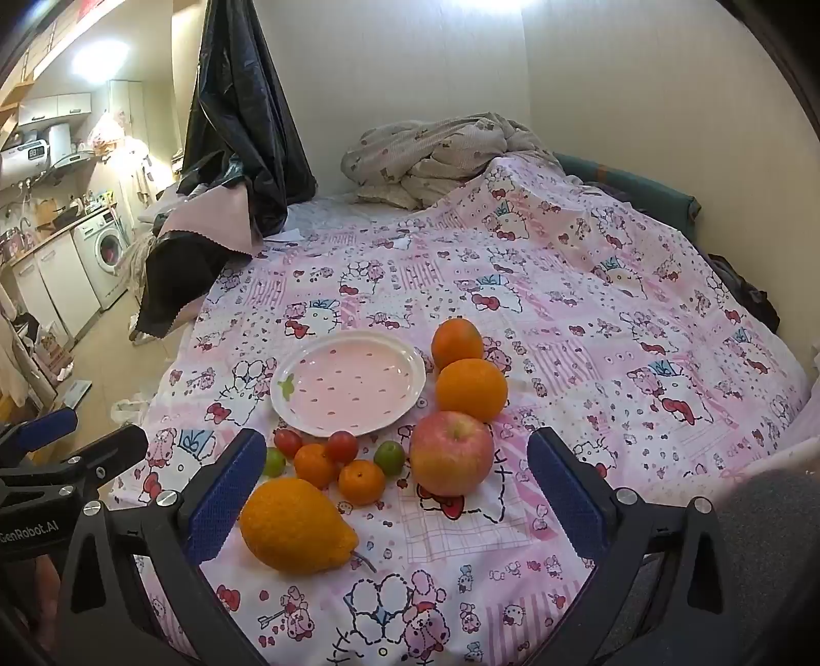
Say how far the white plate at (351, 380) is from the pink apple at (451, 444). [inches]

8.0 inches

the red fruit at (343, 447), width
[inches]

1.2 inches

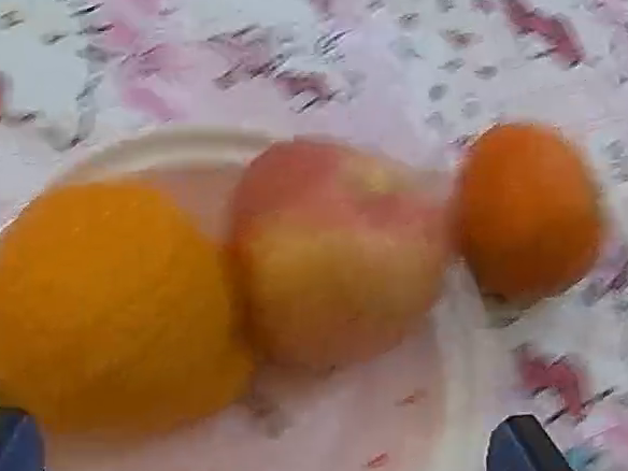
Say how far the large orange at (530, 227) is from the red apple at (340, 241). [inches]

4.1 inches

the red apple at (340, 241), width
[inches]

3.0 inches

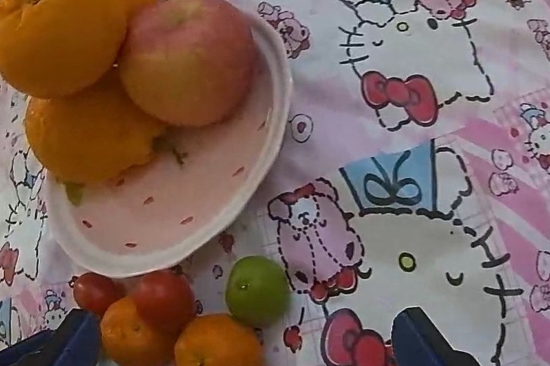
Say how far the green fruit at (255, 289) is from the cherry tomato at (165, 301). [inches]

1.7 inches

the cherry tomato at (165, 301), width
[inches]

1.3 inches

